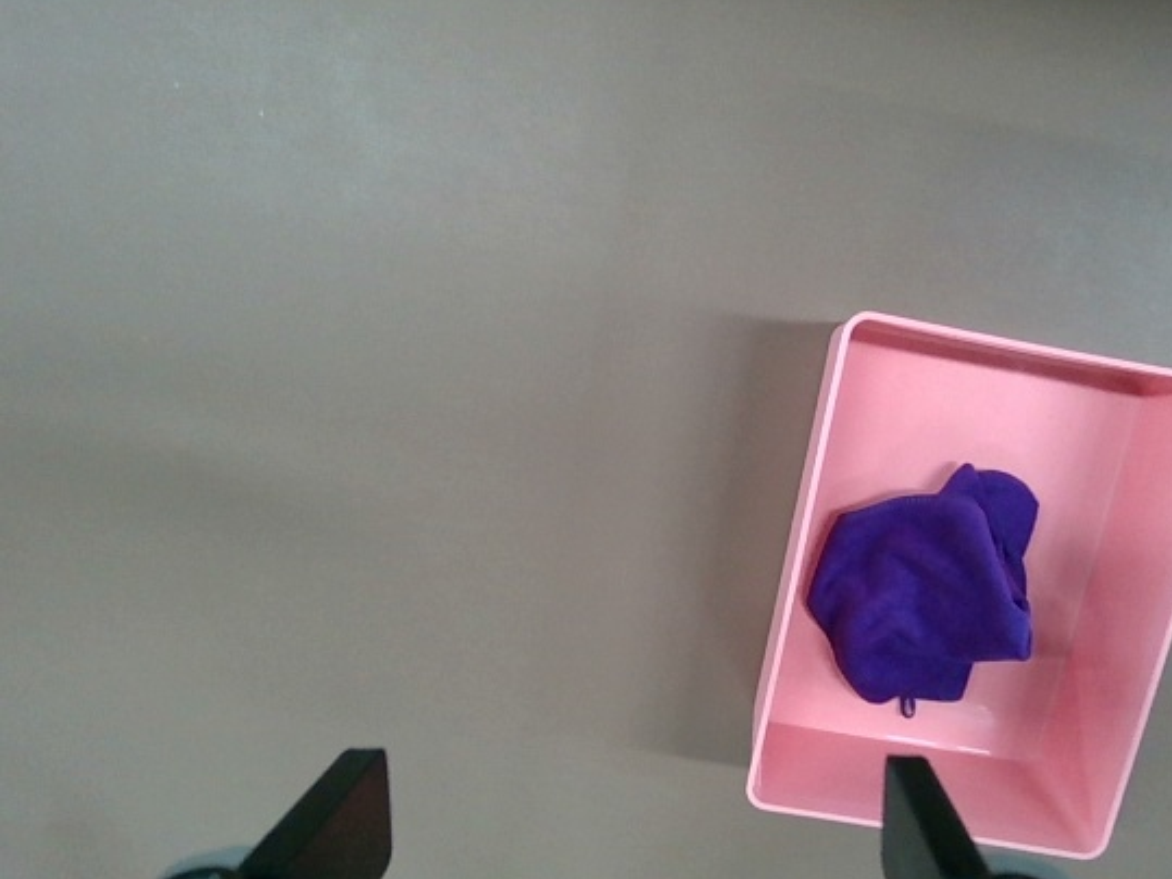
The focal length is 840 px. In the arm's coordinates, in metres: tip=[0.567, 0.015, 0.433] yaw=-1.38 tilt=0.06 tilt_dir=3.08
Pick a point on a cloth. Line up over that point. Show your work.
Cloth: at (925, 584)
Where the gripper would land: (689, 441)
Gap right in the picture ≈ 0.160 m
Gap up in the picture ≈ -0.095 m
Picture right, in the arm's axes = (cos(yaw), sin(yaw)) = (cos(-1.38), sin(-1.38)) = (0.190, -0.982)
Picture up, in the arm's axes = (-sin(yaw), cos(yaw)) = (0.982, 0.190)
Move = gap right · picture right + gap up · picture up = 0.160 · (0.190, -0.982) + (-0.095) · (0.982, 0.190) = (-0.063, -0.175) m
Target = tip + move = (0.567, 0.015) + (-0.063, -0.175) = (0.504, -0.160) m
Distance to move = √((-0.063)² + (-0.175)²) = 0.186 m
Lined up before moving (within 0.02 m)? 0.186 ≥ 0.02, so no
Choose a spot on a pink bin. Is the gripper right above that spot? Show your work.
Pink bin: at (794, 575)
Where the gripper would land: (689, 441)
Gap right in the picture ≈ 0.065 m
Gap up in the picture ≈ -0.070 m
Picture right, in the arm's axes = (cos(yaw), sin(yaw)) = (cos(-1.38), sin(-1.38)) = (0.190, -0.982)
Picture up, in the arm's axes = (-sin(yaw), cos(yaw)) = (0.982, 0.190)
Move = gap right · picture right + gap up · picture up = 0.065 · (0.190, -0.982) + (-0.070) · (0.982, 0.190) = (-0.056, -0.077) m
Target = tip + move = (0.567, 0.015) + (-0.056, -0.077) = (0.511, -0.062) m
Distance to move = √((-0.056)² + (-0.077)²) = 0.095 m
Lined up (within 0.02 m)? 0.095 ≥ 0.02, so no
